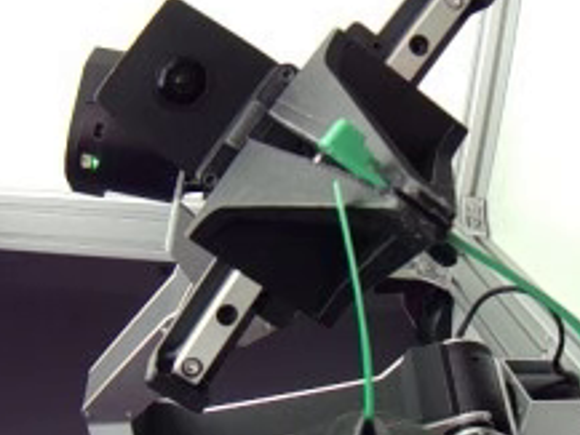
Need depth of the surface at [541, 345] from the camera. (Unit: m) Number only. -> 0.50
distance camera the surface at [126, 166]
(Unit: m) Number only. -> 0.25
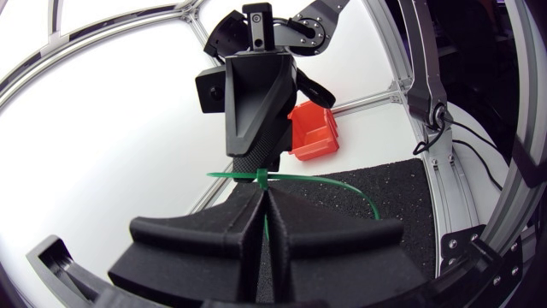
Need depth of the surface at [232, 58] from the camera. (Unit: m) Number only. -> 0.13
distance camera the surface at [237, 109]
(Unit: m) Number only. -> 0.12
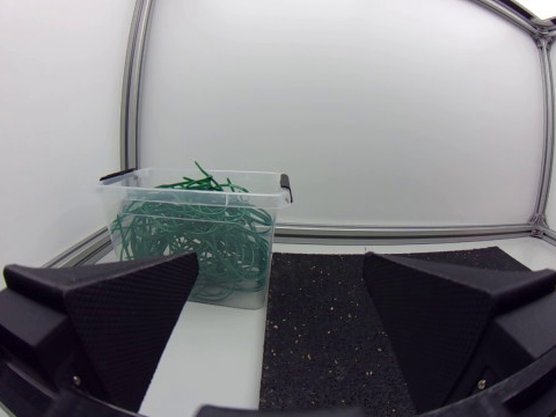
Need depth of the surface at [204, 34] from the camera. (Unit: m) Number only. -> 0.52
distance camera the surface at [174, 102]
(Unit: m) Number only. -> 0.57
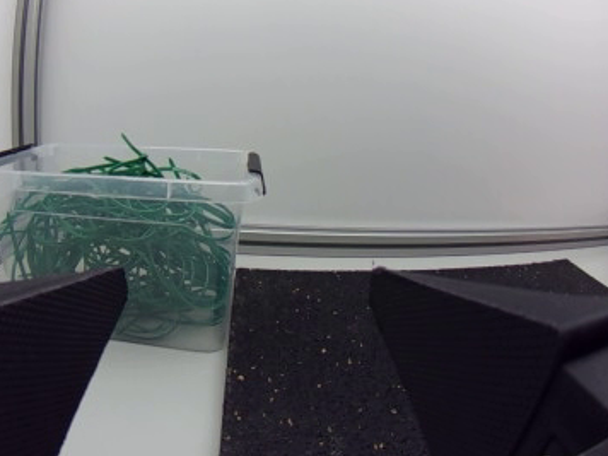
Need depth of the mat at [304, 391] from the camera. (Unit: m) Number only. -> 0.31
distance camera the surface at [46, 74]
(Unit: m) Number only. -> 0.51
